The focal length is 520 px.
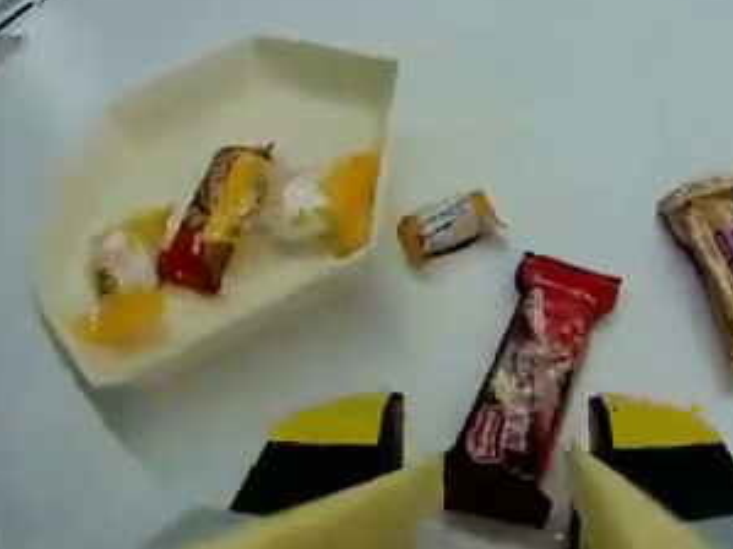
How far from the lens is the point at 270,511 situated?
7.4 centimetres

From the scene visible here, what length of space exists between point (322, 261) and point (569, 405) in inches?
4.27

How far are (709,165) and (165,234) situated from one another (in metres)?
0.24

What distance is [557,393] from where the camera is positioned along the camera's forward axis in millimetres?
144

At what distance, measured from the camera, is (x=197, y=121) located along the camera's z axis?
11.69 inches

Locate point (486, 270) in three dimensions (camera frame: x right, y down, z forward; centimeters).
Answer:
(4.5, -0.1, 19.3)

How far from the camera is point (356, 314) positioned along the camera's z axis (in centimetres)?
19.8

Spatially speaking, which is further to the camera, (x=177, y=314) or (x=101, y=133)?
(x=101, y=133)

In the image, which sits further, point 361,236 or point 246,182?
point 246,182

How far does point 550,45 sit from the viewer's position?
0.27 meters

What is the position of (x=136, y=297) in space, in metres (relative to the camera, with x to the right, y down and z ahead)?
(-0.094, 0.013, 0.196)

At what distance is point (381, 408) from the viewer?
106 millimetres

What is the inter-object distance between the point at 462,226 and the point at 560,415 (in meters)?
0.09

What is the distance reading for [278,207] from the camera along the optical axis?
0.21 metres

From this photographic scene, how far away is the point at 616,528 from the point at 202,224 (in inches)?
7.67

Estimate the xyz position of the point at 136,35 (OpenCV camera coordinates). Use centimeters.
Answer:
(-24.9, -22.5, 45.5)

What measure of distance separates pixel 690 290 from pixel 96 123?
322 mm

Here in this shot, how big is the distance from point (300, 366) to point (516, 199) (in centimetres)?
11.0

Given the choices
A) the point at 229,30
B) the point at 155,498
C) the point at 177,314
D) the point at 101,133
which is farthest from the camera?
the point at 229,30

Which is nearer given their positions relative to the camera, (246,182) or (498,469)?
(498,469)

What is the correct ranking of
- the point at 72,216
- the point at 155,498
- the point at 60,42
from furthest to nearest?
the point at 60,42, the point at 72,216, the point at 155,498

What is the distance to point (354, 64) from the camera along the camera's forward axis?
249 millimetres

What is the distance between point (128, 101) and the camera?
0.28m
